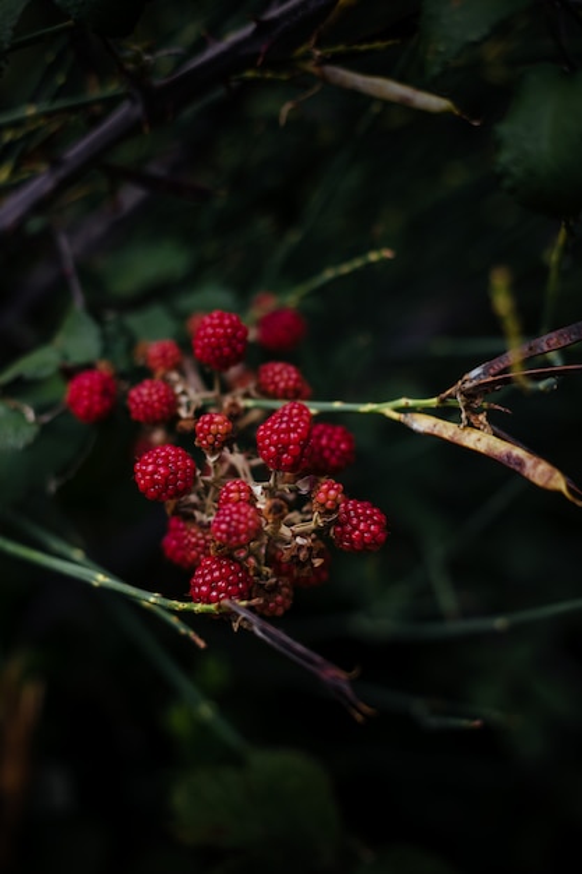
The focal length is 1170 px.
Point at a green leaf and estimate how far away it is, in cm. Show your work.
Location: (263, 810)
Opposite edges: (173, 797), (338, 821)
Size in the image = sqrt((338 - 173)^2 + (821 - 797)^2) = 167 px
Real size: about 4.7 cm
Distance = focal length * real size / size in the image = 1170 * 4.7 / 167 = 32.9 cm
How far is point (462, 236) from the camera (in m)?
0.435
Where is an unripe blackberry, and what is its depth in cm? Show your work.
Location: (285, 437)
Opposite edges: (274, 469), (297, 401)
Size in the image = sqrt((297 - 274)^2 + (469 - 401)^2) = 72 px
Real size: about 1.5 cm
Distance = focal length * real size / size in the image = 1170 * 1.5 / 72 = 24.4 cm
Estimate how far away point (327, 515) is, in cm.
24.2
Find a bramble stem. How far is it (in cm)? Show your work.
Location: (357, 406)
Opposite edges: (240, 404), (458, 404)
Size in the image = 458 - 240 = 218 px
Real size: about 4.8 cm
Distance = focal length * real size / size in the image = 1170 * 4.8 / 218 = 25.8 cm
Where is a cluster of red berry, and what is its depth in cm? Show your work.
Location: (236, 482)
Opposite edges: (163, 339), (314, 585)
Size in the image = sqrt((314 - 163)^2 + (585 - 339)^2) = 289 px
Real size: about 6.2 cm
Distance = focal length * real size / size in the image = 1170 * 6.2 / 289 = 25.1 cm
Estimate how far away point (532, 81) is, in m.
0.257
